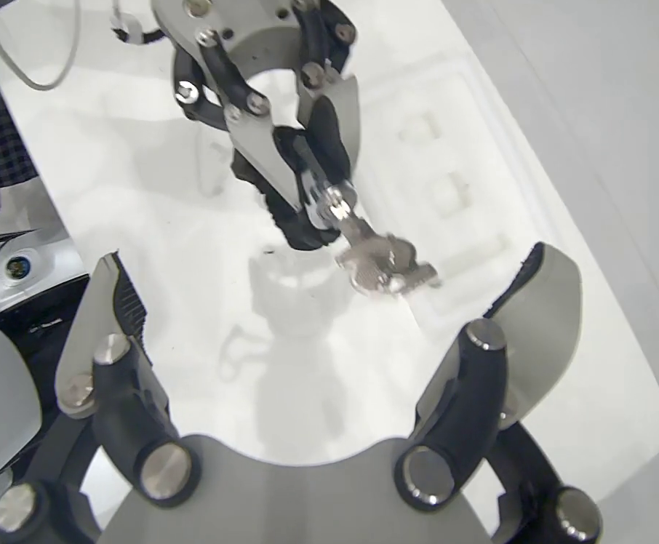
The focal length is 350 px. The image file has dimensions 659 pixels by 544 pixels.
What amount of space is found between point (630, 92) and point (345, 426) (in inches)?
60.45

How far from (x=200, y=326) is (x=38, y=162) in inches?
11.69

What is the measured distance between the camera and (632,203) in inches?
46.07

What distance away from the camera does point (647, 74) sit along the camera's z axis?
46.11 inches

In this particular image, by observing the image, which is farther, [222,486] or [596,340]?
[596,340]

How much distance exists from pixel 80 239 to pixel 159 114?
7.46 inches

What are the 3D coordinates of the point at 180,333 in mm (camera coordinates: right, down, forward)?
(-188, 77, 432)

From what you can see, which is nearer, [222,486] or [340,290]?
[222,486]

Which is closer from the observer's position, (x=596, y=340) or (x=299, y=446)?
(x=299, y=446)

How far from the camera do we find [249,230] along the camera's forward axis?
0.439m

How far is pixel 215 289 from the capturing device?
0.436m

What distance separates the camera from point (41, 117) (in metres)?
0.399

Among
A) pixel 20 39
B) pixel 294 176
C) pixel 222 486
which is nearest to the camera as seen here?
pixel 222 486

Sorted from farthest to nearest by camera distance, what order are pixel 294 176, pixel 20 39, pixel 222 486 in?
pixel 20 39
pixel 294 176
pixel 222 486

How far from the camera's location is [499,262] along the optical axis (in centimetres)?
45.4

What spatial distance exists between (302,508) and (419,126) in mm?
460

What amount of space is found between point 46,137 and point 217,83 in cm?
42.2

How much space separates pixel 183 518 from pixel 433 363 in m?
0.457

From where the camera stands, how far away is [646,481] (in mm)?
1183

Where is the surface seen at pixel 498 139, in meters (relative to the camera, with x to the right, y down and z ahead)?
(0.226, -0.177, 0.451)

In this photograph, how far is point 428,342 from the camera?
18.66 inches

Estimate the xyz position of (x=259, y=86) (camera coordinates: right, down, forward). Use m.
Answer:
(-0.095, -0.247, 0.432)

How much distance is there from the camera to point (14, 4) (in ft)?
1.271
